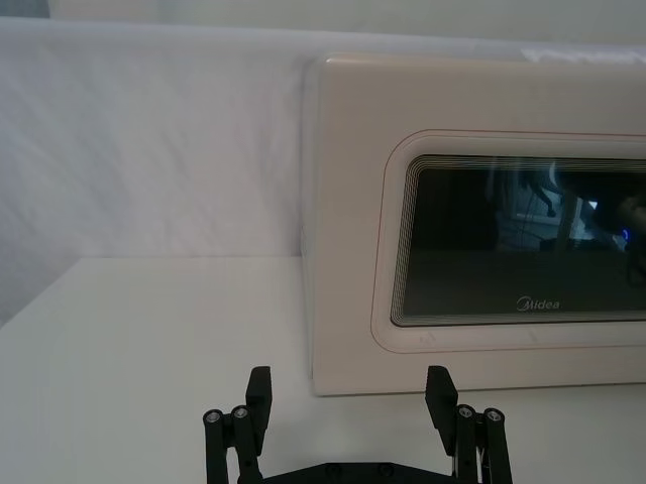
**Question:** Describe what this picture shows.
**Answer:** A black two-fingered gripper points toward a beige Midea microwave with a dark glass window, sitting on a white surface in front of a white sheet-like backdrop.

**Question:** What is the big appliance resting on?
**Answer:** The appliance is resting on a white table surface.

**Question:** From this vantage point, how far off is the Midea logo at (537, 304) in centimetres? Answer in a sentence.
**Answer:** The Midea logo at (537, 304) sits 29.2 centimeters from the camera.

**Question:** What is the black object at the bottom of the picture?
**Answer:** It is a robot gripper with two fingers.

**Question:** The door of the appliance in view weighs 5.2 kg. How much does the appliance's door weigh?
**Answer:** The door weighs 5.2 kg.

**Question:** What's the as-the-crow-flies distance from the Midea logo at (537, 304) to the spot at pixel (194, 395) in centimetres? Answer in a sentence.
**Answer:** Between the Midea logo at (537, 304) and the spot at pixel (194, 395), the distance is 28.0 centimeters.

